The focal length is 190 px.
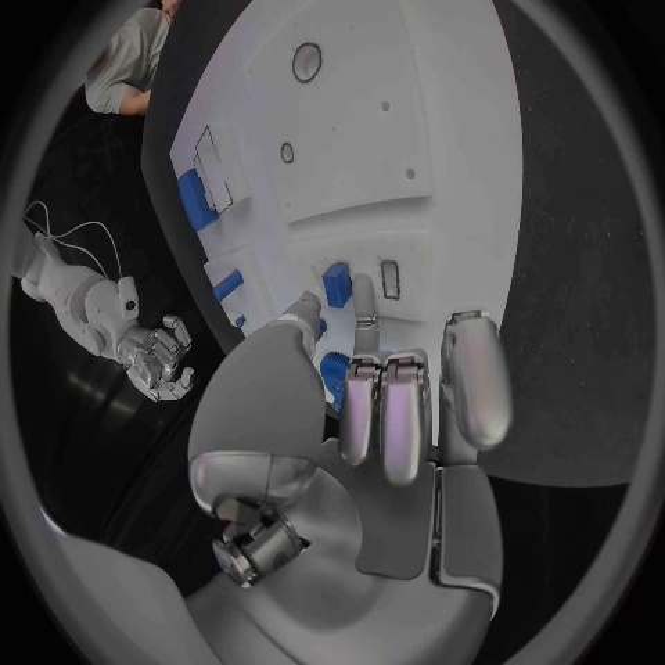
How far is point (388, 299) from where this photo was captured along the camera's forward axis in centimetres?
12.2

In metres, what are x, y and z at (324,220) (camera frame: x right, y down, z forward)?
(-0.007, -0.062, 0.121)

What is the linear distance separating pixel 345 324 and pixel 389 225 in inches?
3.04

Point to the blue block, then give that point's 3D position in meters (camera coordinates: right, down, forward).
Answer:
[337,287], at (0.002, -0.024, 0.121)

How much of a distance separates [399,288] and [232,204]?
140mm

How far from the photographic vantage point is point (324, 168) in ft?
0.314

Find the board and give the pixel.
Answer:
[416,125]

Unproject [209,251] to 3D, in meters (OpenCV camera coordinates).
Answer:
(-0.164, -0.087, 0.210)

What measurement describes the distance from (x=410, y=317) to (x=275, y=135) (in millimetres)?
134

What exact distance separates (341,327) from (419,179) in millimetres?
110

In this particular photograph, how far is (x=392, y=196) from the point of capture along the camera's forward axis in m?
0.088

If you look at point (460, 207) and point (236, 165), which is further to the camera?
point (236, 165)

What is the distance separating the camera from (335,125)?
7.9 cm

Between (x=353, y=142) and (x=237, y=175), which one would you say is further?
(x=237, y=175)

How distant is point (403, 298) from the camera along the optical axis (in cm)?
11.6

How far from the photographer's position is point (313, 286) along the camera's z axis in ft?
0.492

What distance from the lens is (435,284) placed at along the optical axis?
10.4 centimetres

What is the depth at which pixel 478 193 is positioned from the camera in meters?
0.069

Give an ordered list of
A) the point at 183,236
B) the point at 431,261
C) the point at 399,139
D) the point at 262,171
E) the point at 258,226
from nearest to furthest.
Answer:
1. the point at 399,139
2. the point at 431,261
3. the point at 262,171
4. the point at 258,226
5. the point at 183,236
